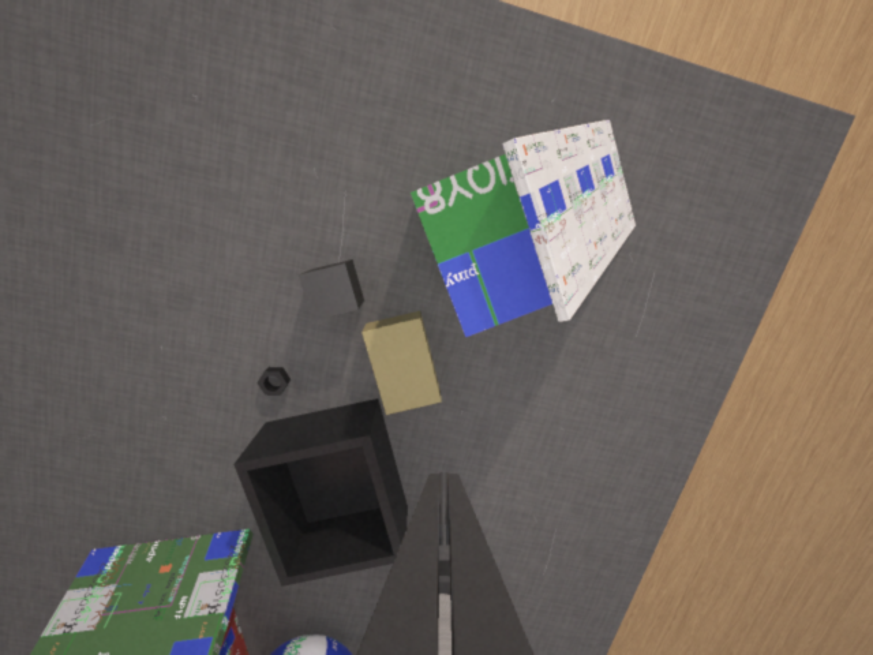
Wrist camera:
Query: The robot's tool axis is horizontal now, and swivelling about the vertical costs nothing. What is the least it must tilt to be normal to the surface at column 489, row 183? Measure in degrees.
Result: about 90°
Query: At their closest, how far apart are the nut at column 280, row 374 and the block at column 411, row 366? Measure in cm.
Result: about 6.8 cm
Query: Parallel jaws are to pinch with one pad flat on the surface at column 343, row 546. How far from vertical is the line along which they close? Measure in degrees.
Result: about 90°
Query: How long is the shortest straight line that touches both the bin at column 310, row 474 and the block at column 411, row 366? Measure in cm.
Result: about 0.7 cm
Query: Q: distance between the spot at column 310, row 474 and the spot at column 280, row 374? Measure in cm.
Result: about 9.1 cm
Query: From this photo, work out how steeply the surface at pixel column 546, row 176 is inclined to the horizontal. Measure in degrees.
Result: about 53°
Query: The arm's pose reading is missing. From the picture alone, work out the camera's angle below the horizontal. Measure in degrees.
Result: about 75°
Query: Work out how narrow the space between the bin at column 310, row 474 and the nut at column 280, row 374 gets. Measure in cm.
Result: about 2.3 cm
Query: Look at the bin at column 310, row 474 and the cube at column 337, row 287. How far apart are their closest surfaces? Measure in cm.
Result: about 7.7 cm
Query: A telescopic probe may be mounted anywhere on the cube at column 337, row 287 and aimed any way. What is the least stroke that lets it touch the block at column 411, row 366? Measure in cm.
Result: about 1.7 cm
